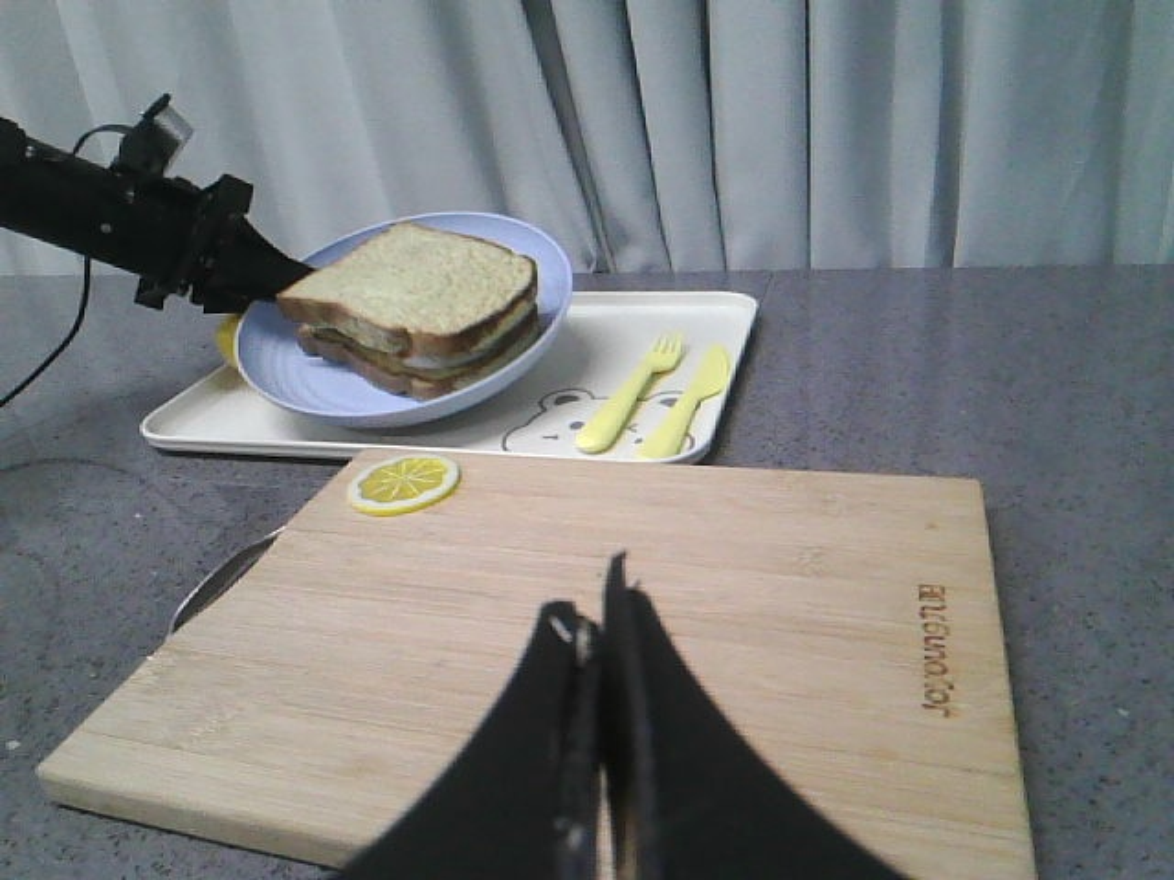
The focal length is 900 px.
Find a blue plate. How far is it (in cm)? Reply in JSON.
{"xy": [312, 385], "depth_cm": 59.8}
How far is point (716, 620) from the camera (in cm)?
35.4
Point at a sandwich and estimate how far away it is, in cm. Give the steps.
Position in the image: (426, 310)
Endpoints: (337, 361), (517, 254)
Apparent size = √((517 − 337)² + (361 − 254)²) = 209 px
True size ≈ 13.7 cm
Depth = focal length × true size ÷ apparent size = 900 × 13.7 ÷ 209 = 59.0 cm
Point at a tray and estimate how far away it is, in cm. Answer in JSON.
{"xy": [222, 417], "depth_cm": 61.8}
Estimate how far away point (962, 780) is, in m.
0.277
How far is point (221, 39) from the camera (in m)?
0.841
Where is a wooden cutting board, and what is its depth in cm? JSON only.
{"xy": [830, 605], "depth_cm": 35.3}
